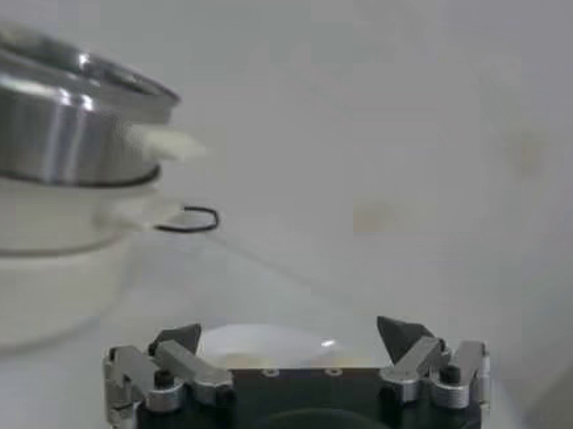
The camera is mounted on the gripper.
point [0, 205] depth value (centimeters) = 20
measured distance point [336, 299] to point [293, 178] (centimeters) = 19
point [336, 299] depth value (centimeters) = 65
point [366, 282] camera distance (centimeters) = 63
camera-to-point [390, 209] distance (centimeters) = 62
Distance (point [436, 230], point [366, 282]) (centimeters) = 12
